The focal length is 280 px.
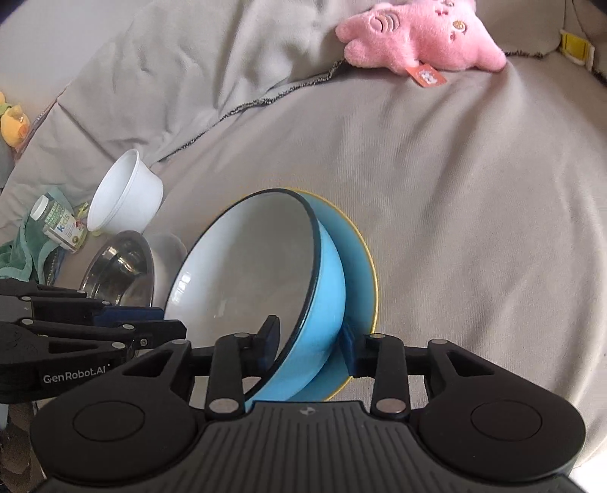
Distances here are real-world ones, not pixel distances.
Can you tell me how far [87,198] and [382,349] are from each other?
2.717 ft

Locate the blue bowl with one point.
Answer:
[326, 272]

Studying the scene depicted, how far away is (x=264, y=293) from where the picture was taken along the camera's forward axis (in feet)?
0.593

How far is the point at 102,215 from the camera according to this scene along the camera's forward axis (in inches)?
14.75

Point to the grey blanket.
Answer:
(455, 190)

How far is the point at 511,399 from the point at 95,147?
75.8 centimetres

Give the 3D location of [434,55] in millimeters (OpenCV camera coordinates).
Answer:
(175, -275, 287)

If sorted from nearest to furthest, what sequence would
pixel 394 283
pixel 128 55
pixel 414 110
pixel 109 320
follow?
1. pixel 109 320
2. pixel 394 283
3. pixel 414 110
4. pixel 128 55

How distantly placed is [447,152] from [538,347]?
19.9cm

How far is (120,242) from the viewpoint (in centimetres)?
27.3

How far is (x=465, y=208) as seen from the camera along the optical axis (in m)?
0.216

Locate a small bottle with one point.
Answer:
(57, 223)

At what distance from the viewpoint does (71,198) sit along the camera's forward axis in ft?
1.884

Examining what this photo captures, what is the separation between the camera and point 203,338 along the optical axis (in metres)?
0.178

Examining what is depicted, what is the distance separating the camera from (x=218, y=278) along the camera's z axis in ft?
0.632

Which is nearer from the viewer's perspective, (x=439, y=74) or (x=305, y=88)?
(x=439, y=74)

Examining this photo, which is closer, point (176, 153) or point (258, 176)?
point (258, 176)

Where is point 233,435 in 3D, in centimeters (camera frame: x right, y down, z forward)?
(-1.5, 3.6, 4.7)

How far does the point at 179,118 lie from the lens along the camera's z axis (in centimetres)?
45.8

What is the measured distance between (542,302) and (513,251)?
5.0 centimetres
